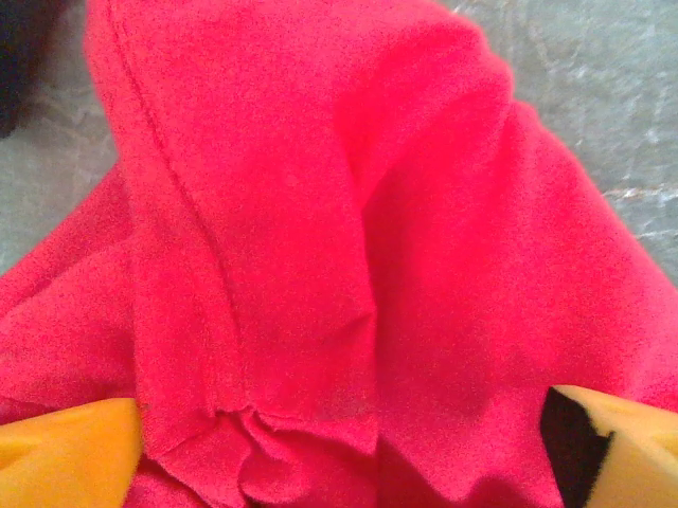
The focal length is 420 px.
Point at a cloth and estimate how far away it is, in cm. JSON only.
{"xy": [340, 261], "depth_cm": 9.1}
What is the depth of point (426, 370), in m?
0.100
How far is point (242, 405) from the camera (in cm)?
9.7
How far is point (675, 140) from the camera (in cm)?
11.7
